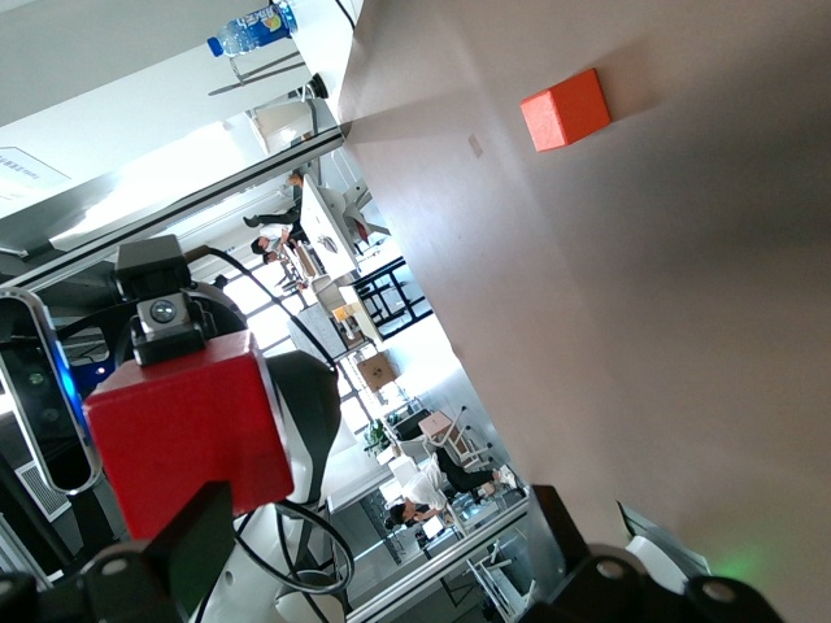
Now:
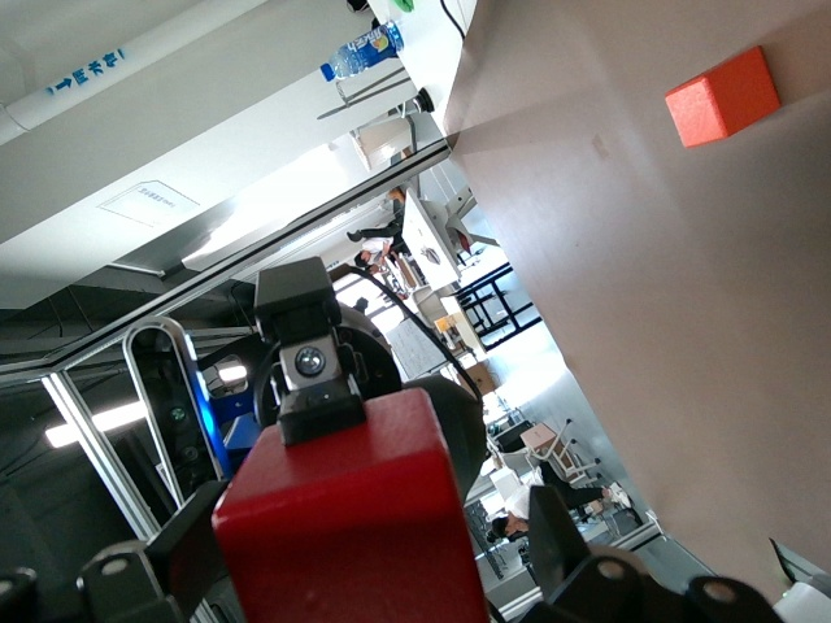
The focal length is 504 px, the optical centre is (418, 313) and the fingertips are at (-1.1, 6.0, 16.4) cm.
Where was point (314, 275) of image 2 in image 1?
[169, 247]
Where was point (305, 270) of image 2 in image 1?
[161, 243]
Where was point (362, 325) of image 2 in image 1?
[220, 298]
